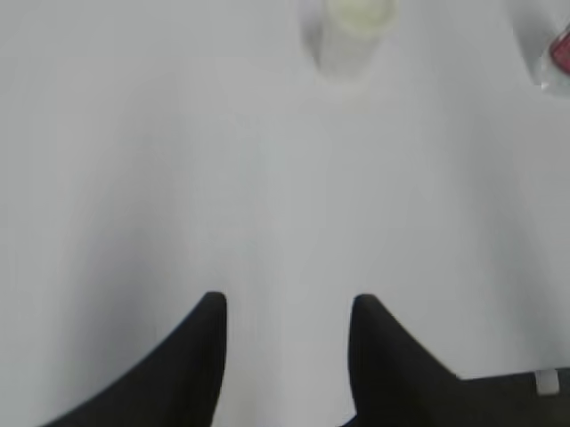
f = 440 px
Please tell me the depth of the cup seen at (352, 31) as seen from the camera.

0.420m

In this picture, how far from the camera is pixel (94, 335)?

0.344m

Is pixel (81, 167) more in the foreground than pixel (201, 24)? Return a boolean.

true

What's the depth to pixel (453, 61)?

0.506m

